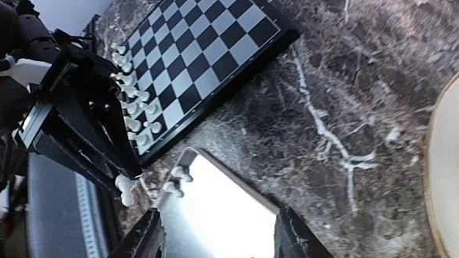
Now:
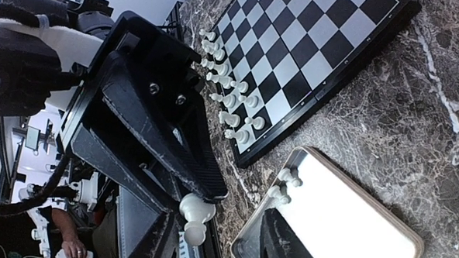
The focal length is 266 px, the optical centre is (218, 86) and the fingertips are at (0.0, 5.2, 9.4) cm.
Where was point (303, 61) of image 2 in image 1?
[197, 75]
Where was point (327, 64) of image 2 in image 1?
[216, 79]
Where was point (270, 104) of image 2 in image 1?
[166, 111]
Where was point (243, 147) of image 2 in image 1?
[142, 149]
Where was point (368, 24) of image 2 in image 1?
[253, 47]
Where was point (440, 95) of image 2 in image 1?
[308, 105]
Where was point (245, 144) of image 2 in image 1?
[144, 146]
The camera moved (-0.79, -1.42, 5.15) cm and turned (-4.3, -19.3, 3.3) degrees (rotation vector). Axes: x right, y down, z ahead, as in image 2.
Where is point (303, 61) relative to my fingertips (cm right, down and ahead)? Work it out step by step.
Match in image 1: (197, 75)
Lens distortion: too large to triangulate
Depth ≈ 28.7 cm
Right of the camera ≈ 9.5 cm
Down from the camera ≈ -2.8 cm
Offset = (right, down, depth) − fingertips = (9.5, -2.8, 28.7) − (0.0, 5.2, 9.4) = (9.5, -8.0, 19.3) cm
Between the fingers? no
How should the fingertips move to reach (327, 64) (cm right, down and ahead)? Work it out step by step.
Match in image 1: (216, 79)
Lens distortion: too large to triangulate
Depth ≈ 25.8 cm
Right of the camera ≈ 11.3 cm
Down from the camera ≈ -2.3 cm
Offset = (right, down, depth) − fingertips = (11.3, -2.3, 25.8) − (0.0, 5.2, 9.4) = (11.3, -7.5, 16.4) cm
Between the fingers? no
